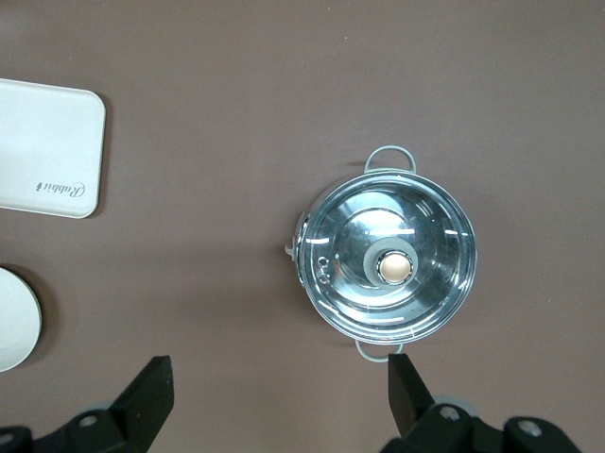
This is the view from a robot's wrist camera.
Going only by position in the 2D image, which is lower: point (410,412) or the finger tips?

point (410,412)

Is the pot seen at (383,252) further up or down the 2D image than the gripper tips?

up

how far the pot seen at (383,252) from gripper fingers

32.8 cm

